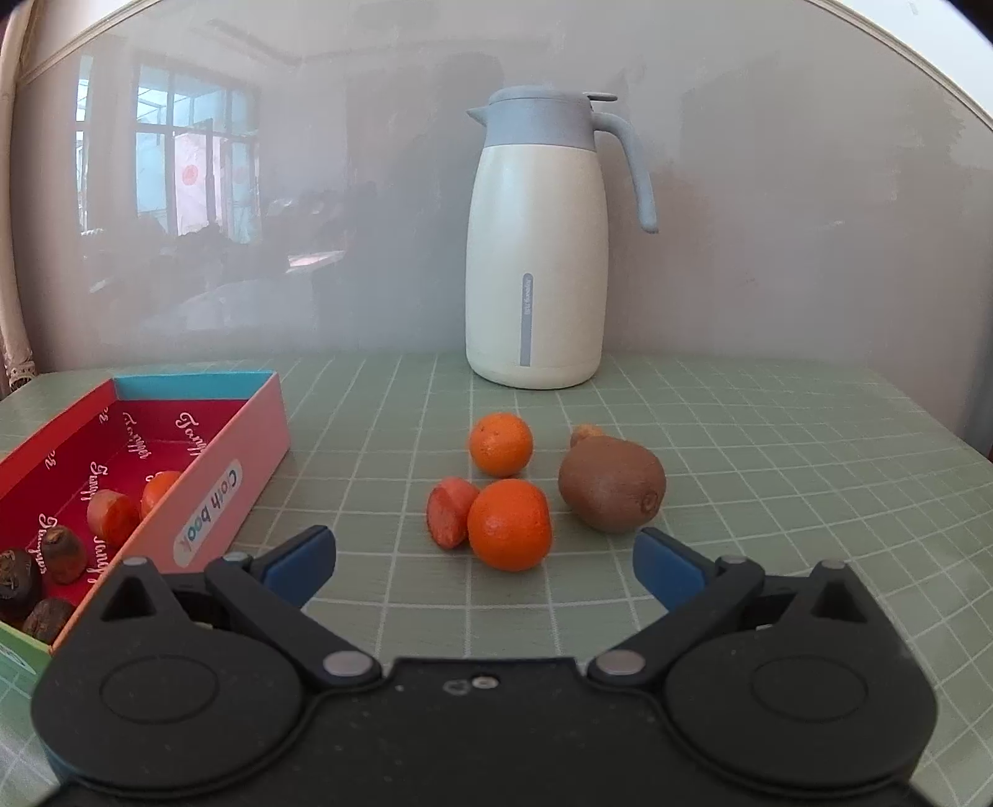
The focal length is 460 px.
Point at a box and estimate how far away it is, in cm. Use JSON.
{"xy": [222, 458], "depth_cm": 20.4}
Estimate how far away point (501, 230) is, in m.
0.345
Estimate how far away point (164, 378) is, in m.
0.281
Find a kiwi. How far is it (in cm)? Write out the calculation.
Location: (612, 480)
Endpoints: (596, 528), (625, 441)
Apparent size = √((625 - 596)² + (528 - 441)²) = 92 px
Physical size ≈ 4.6 cm
Distance from the camera = focal length × physical size / apparent size = 460 × 4.6 / 92 = 23.0 cm
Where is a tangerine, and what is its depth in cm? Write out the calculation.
Location: (508, 514)
Endpoints: (504, 479), (514, 571)
Apparent size = √((514 - 504)² + (571 - 479)²) = 93 px
Physical size ≈ 4.1 cm
Distance from the camera = focal length × physical size / apparent size = 460 × 4.1 / 93 = 20.3 cm
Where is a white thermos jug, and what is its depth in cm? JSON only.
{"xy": [535, 250], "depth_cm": 34.1}
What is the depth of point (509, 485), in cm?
20.2
